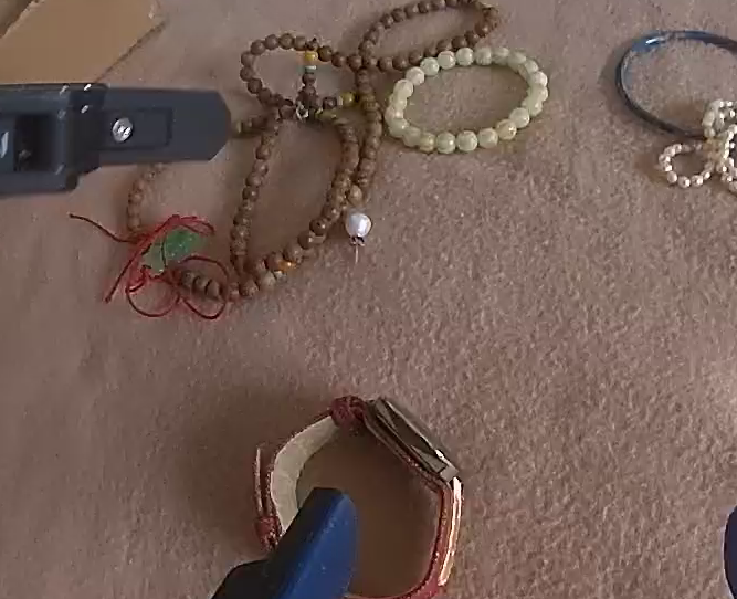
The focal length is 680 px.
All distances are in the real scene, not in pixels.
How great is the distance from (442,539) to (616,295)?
0.093 m

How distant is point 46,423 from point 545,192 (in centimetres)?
20.2

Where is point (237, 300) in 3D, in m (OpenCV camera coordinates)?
(-0.047, 0.000, 0.237)

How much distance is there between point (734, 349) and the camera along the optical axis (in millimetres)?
183

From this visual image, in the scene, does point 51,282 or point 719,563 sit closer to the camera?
point 719,563

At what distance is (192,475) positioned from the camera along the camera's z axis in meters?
0.209

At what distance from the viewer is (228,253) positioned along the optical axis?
0.249 m

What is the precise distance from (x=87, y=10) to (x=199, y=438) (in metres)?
0.223

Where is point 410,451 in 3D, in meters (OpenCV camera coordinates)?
(0.010, 0.040, 0.176)

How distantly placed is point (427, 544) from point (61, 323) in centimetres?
17.0

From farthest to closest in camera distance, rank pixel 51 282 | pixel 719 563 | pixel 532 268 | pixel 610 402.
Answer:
pixel 51 282 → pixel 532 268 → pixel 610 402 → pixel 719 563

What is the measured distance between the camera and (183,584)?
19.3 centimetres

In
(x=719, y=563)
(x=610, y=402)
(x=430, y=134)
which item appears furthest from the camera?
(x=430, y=134)

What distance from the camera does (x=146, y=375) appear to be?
0.233 m

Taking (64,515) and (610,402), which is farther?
(64,515)

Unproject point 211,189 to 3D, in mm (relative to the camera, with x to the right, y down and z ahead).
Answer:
(-65, -44, 268)

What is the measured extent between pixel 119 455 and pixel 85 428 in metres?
0.021

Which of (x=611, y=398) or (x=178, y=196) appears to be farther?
(x=178, y=196)

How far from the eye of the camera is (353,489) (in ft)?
0.636

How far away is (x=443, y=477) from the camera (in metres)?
0.172

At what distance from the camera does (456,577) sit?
17.5 centimetres

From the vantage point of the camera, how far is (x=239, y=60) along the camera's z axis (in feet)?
1.010

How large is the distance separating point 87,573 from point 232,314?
0.103m
